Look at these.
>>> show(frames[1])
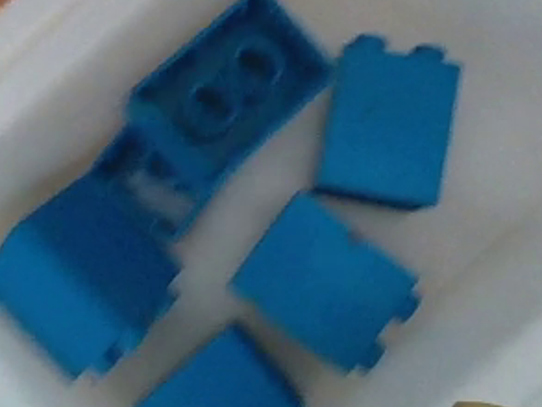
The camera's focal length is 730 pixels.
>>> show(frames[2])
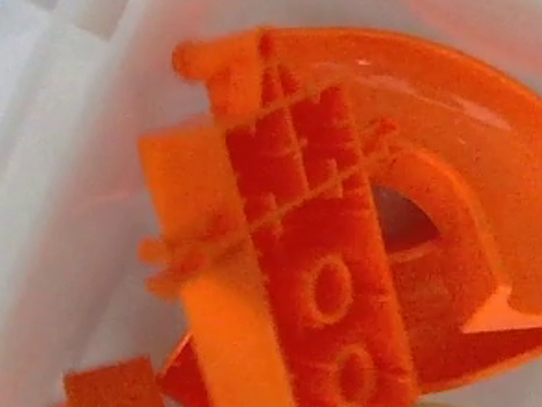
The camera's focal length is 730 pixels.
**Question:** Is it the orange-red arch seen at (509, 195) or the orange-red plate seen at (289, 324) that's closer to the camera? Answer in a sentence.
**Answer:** Of the orange-red arch seen at (509, 195) and the orange-red plate seen at (289, 324), the one in front from the camera's view is the orange-red plate.

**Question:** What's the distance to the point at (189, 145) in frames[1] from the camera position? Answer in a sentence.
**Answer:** The range from the camera to the point at (189, 145) in frames[1] is 185 mm.

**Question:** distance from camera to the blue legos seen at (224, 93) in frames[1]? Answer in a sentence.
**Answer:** Relative to the camera, the blue legos seen at (224, 93) in frames[1] sits at a depth of 183 mm.

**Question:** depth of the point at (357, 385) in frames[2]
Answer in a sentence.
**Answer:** From the look of it, the point at (357, 385) in frames[2] is 114 mm from the camera.

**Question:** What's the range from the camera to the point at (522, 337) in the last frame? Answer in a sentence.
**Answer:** The distance from the camera to the point at (522, 337) in the last frame comes out to 160 mm.

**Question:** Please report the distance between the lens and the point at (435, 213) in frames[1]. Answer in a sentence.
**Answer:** Seen from the camera, the point at (435, 213) in frames[1] lies at a depth of 224 mm.

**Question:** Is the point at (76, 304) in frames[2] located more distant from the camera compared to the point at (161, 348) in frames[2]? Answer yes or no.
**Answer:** No

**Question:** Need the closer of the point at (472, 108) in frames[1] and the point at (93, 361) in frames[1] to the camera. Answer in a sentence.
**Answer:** From the camera's viewpoint, the closer of the point at (472, 108) in frames[1] and the point at (93, 361) in frames[1] is the point at (93, 361) in frames[1].

